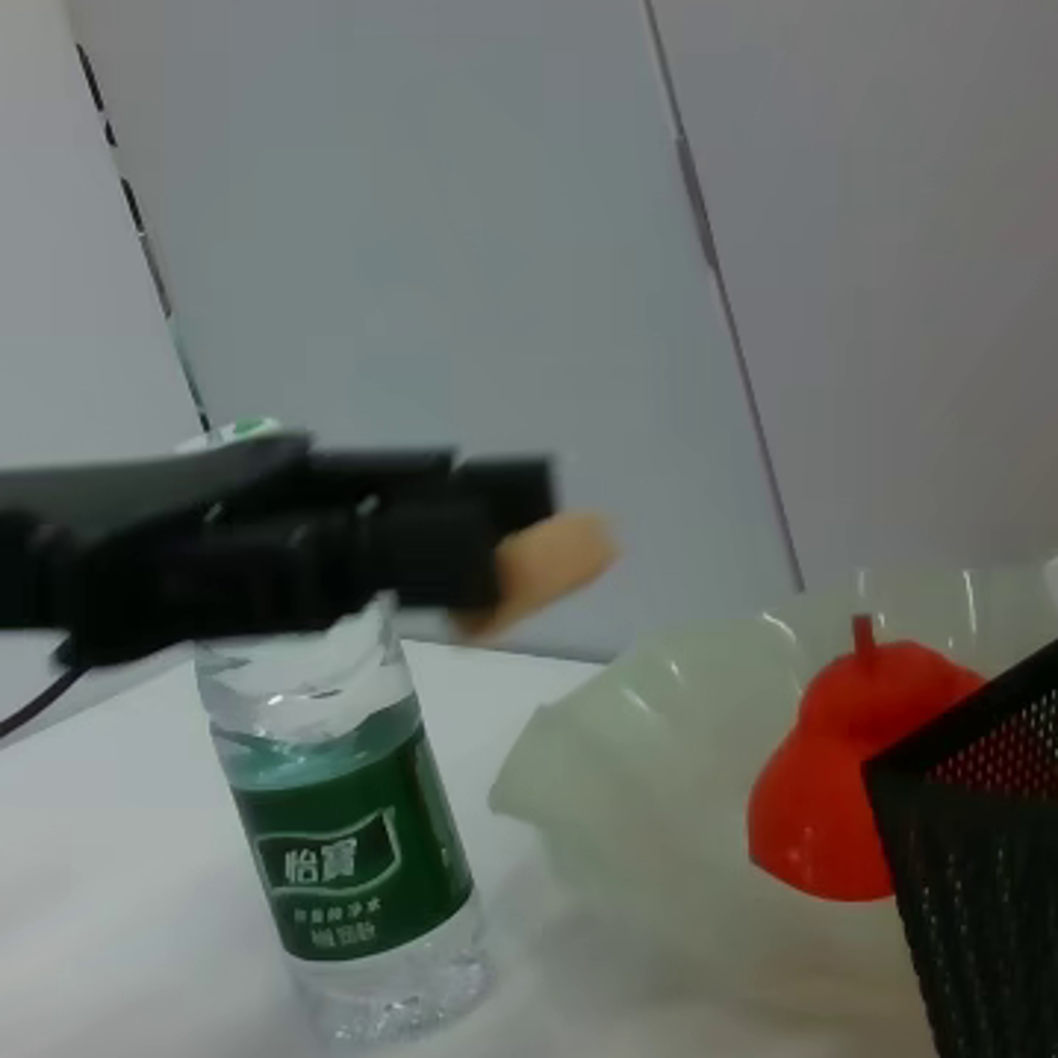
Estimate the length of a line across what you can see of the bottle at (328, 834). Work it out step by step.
Actual size ≈ 5.7 cm
Edge pixels: (254, 857), (446, 799)
Apparent size = √((446 − 254)² + (857 − 799)²) = 201 px
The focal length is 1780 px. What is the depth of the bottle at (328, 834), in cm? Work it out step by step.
Depth = focal length × actual size ÷ apparent size = 1780 × 5.7 ÷ 201 = 50.5 cm
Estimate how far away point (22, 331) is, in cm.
93.2
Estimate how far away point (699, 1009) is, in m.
0.484
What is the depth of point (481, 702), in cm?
77.9
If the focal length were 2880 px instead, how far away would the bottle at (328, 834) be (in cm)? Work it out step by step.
Depth = focal length × actual size ÷ apparent size = 2880 × 5.7 ÷ 201 = 81.7 cm
